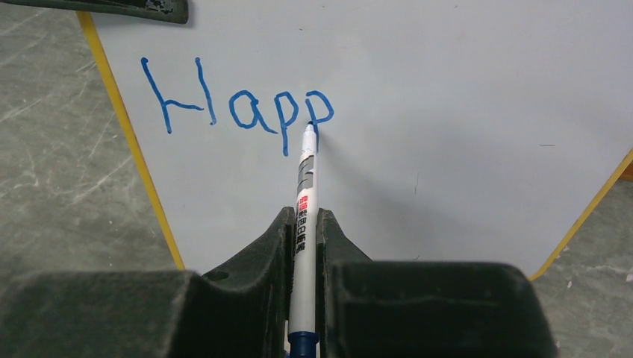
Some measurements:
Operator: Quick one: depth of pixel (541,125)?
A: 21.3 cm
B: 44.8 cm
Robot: A
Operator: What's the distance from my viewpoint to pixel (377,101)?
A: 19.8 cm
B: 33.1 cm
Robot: A
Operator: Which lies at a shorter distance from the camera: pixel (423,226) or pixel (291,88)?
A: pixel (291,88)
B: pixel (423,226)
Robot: A
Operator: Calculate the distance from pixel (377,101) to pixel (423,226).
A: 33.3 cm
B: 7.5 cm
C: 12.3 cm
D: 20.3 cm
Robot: C
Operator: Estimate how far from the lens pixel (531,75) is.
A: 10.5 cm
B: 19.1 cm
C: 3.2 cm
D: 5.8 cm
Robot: B
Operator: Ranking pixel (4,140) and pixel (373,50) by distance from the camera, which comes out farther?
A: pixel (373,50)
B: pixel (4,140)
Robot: B
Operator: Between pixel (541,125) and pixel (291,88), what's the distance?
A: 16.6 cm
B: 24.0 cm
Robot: A
